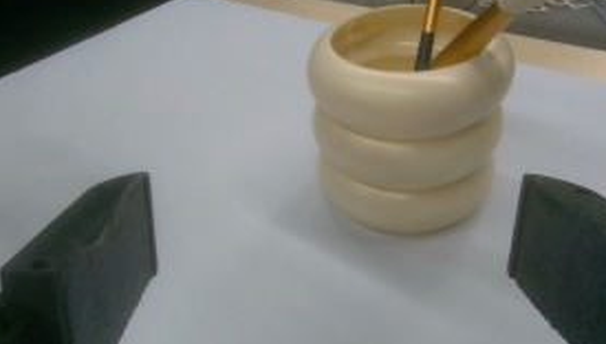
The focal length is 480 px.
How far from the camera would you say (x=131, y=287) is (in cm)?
8.6

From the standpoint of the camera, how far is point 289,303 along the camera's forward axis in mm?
246

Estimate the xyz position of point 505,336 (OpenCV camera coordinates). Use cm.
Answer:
(9.2, 7.5, 22.1)

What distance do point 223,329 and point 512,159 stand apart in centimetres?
21.1

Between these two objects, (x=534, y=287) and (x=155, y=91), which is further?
(x=155, y=91)

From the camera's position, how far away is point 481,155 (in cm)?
24.4

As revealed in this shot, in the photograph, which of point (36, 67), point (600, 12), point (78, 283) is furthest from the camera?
point (600, 12)

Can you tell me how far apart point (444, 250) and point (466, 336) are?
0.170ft

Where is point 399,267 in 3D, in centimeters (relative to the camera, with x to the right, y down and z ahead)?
(5.1, 5.1, 25.6)

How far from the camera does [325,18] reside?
0.57 metres

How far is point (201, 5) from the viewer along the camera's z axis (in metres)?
0.58

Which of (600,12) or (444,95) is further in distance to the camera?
(600,12)

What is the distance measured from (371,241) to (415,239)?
2.4 cm

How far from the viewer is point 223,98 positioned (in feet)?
1.34

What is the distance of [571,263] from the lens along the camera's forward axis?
0.08 m

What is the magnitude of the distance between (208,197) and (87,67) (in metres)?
0.27

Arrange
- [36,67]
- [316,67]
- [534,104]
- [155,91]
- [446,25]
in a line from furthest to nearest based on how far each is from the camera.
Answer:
1. [36,67]
2. [155,91]
3. [534,104]
4. [446,25]
5. [316,67]

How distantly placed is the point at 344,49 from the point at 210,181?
12.7 cm

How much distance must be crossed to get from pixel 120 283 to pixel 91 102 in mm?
390

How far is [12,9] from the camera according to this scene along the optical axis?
80.5 centimetres

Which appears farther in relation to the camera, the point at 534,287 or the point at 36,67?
the point at 36,67

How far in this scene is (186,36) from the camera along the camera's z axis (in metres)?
0.52

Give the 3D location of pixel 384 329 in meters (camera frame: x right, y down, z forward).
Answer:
(0.039, 0.075, 0.229)
